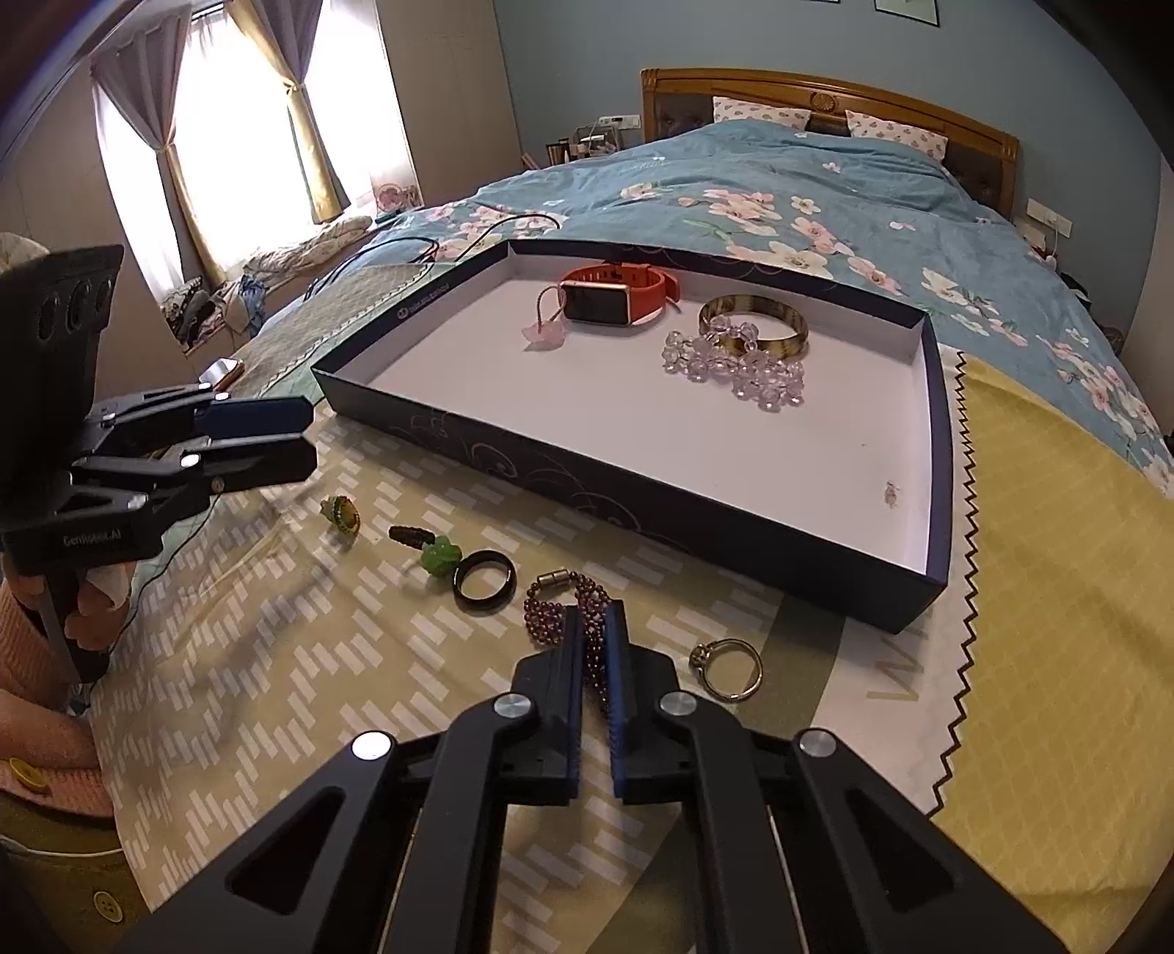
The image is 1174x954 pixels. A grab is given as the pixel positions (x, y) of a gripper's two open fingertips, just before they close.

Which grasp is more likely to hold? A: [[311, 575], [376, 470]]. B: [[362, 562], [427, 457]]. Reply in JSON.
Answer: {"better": "A", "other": "misses"}

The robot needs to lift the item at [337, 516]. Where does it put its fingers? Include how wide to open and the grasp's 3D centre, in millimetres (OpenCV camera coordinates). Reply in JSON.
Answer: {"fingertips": [[327, 553], [354, 492]], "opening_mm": 32, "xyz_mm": [-106, 6, 171]}

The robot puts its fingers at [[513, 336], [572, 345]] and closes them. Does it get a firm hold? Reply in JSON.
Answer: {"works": true}

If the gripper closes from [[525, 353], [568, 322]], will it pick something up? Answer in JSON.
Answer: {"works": false, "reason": "blocked"}

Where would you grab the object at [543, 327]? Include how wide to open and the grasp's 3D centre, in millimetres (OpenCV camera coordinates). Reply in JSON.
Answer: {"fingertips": [[524, 324], [571, 353]], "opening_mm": 52, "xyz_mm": [-24, -96, 239]}

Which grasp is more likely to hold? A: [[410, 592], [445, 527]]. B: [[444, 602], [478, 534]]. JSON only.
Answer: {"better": "A", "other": "slips"}

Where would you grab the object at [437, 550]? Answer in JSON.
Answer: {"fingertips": [[382, 525], [499, 587]]}

